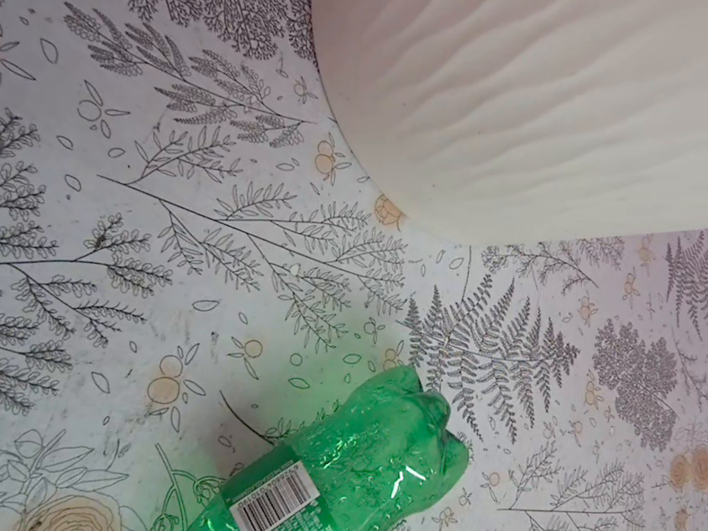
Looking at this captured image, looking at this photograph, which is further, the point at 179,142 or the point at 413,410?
the point at 179,142

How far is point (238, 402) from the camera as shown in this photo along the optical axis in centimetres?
27.7

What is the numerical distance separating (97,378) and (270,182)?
4.43 inches

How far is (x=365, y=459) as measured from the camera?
0.780 ft

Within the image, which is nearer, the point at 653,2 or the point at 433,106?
the point at 653,2

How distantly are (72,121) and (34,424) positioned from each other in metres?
0.115

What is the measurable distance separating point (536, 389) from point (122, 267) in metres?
0.264

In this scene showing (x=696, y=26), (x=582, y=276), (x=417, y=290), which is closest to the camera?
(x=696, y=26)

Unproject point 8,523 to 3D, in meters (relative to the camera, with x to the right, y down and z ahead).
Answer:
(-0.128, 0.092, 0.233)

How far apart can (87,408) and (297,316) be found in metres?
0.097

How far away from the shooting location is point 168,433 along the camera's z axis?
0.860 feet

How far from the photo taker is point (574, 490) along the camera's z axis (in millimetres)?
385

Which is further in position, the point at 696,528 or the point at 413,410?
the point at 696,528

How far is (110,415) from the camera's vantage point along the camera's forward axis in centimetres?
25.2

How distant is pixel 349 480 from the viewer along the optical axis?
9.20 inches

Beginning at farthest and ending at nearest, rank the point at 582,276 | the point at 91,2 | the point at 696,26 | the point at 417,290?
the point at 582,276, the point at 417,290, the point at 91,2, the point at 696,26

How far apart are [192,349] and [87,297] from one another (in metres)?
0.046

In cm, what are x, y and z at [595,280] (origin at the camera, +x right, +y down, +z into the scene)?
(19.0, 1.2, 41.6)

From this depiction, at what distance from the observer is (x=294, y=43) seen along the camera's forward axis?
0.309 m

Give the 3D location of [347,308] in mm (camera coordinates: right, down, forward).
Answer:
(-1, 23, 309)

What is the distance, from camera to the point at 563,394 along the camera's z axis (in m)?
0.387

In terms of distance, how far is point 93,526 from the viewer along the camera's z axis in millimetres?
245

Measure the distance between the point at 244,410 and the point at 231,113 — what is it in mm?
134
